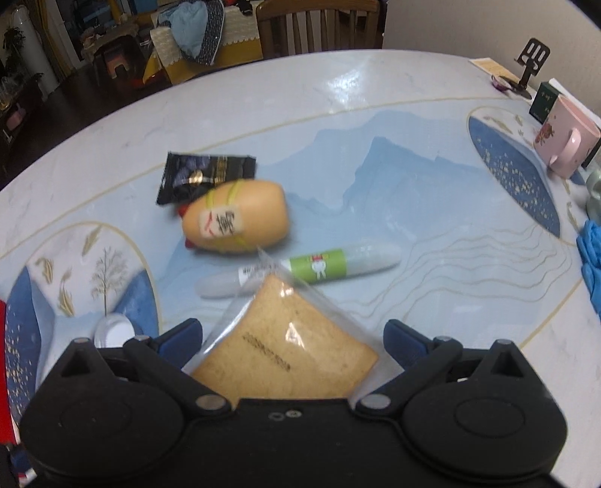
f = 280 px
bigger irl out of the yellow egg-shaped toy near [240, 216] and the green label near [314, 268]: the yellow egg-shaped toy
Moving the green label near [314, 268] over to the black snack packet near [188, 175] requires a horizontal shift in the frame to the left.
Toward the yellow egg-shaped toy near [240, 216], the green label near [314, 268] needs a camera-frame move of 4.4 cm left, 3.2 cm up and 1.3 cm back.
